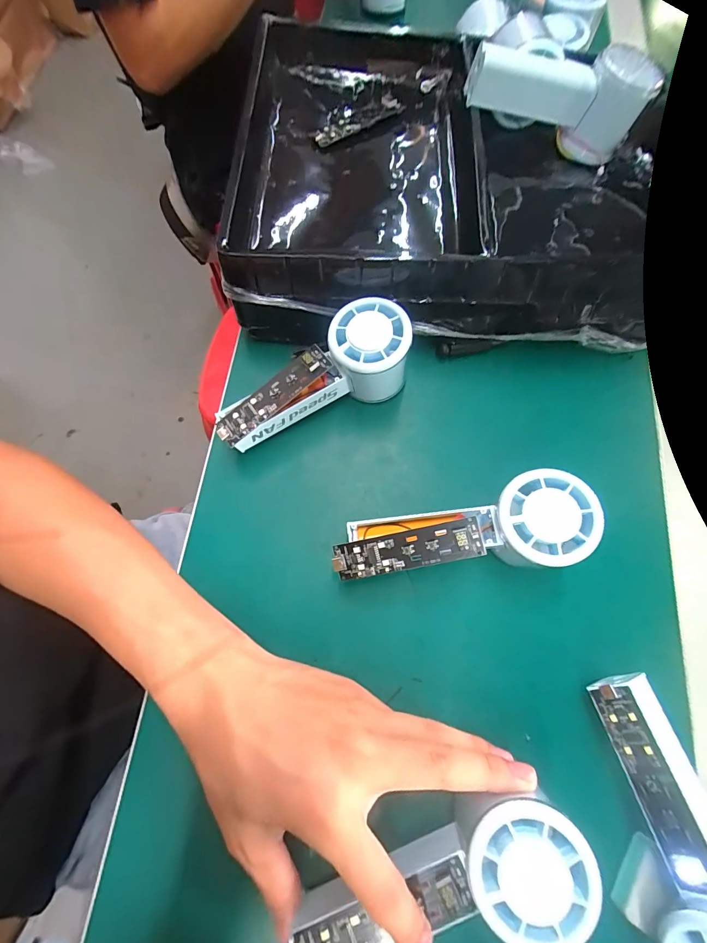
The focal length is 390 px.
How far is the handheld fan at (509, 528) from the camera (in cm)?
25.4
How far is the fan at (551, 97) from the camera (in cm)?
32.0
